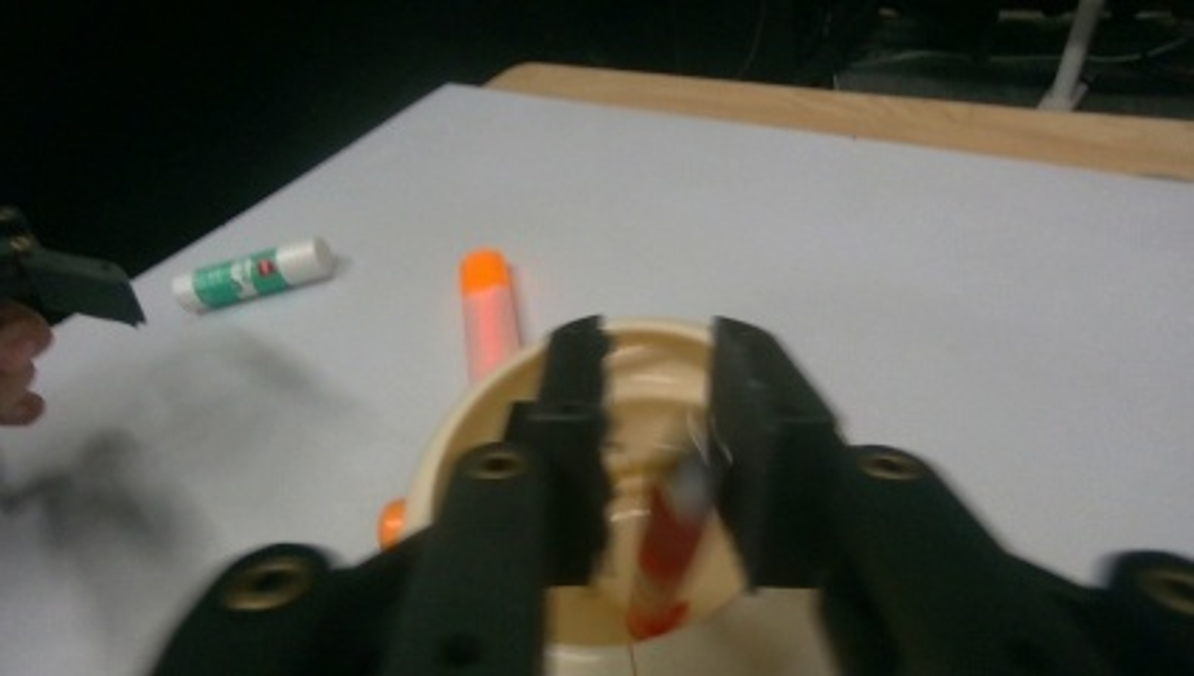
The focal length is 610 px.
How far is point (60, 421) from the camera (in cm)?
34.5
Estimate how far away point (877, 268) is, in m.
0.292
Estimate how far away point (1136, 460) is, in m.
0.203
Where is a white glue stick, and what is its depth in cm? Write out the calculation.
Position in the image: (271, 271)
Edge pixels: (174, 296), (329, 255)
Span in pixels = sqrt((329 - 174)**2 + (296 - 255)**2) = 160 px
Actual span ~ 10.2 cm
Distance = focal length * actual span / span in pixels = 610 * 10.2 / 160 = 38.9 cm
